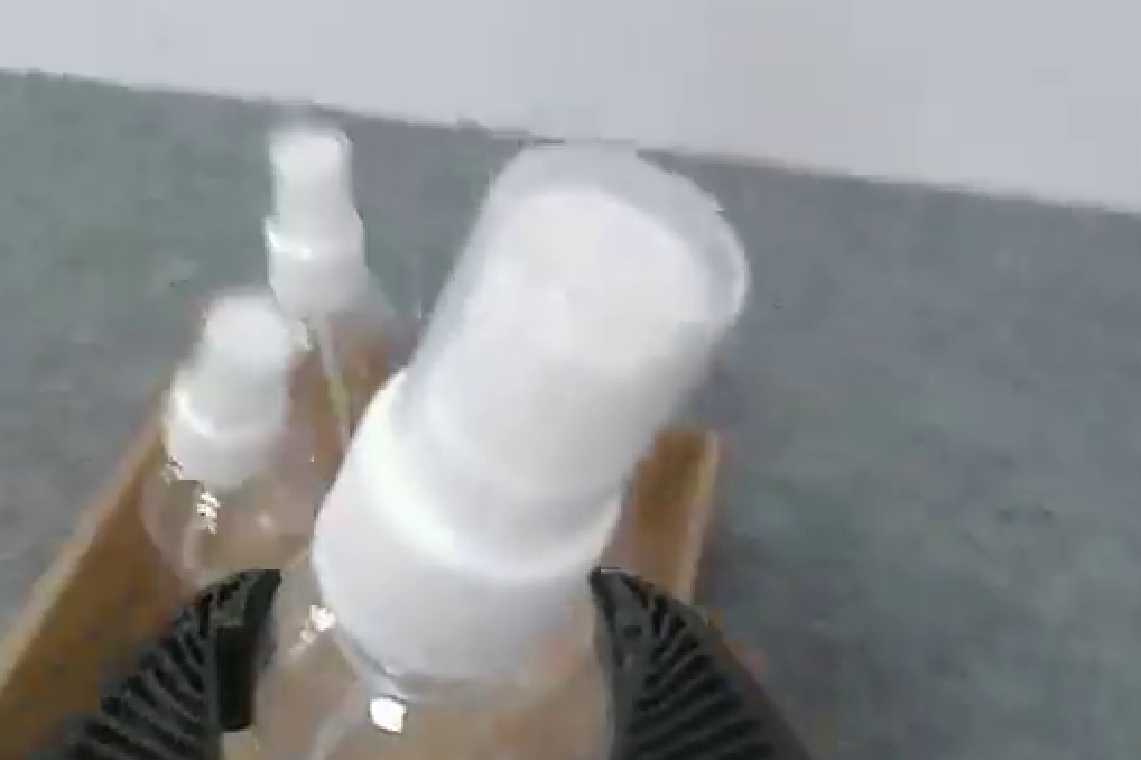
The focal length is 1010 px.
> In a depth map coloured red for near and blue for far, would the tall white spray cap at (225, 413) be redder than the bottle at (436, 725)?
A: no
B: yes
A
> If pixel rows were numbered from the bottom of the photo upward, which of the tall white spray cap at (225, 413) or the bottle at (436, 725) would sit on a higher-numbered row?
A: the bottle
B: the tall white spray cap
B
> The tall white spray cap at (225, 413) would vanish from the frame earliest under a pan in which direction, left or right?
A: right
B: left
A
